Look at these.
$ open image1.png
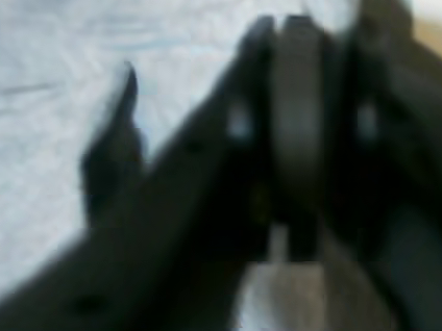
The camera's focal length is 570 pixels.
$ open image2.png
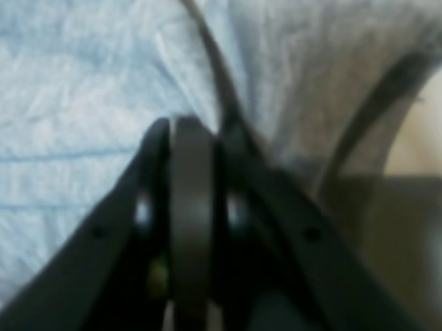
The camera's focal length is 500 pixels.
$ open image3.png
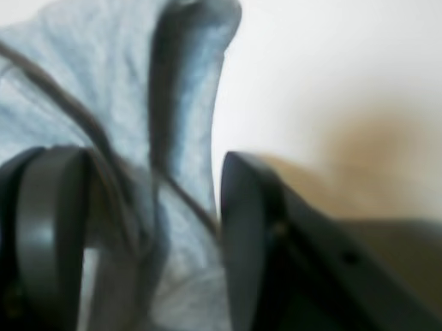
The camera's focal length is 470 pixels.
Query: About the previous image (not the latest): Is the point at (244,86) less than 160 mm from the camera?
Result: Yes.
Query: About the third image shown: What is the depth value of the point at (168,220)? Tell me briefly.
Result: Around 116 mm.
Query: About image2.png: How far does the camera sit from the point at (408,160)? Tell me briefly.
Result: Estimated at 117 mm.
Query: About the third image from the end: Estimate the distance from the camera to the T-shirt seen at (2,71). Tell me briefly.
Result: Close to 184 mm.
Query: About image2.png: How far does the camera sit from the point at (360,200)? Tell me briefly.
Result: Roughly 118 mm.
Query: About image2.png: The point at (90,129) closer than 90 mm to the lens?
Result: No.
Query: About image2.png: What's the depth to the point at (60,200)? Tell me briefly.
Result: Around 138 mm.
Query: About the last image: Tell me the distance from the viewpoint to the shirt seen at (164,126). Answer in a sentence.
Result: The camera is 120 mm from the shirt seen at (164,126).
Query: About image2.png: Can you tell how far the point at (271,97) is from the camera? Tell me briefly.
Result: Somewhere near 111 mm.
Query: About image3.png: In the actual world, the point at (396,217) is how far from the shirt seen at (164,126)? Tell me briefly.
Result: Around 64 mm.
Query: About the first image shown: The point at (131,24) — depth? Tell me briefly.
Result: Close to 147 mm.
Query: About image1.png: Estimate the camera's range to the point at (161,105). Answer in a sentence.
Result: The camera is 146 mm from the point at (161,105).
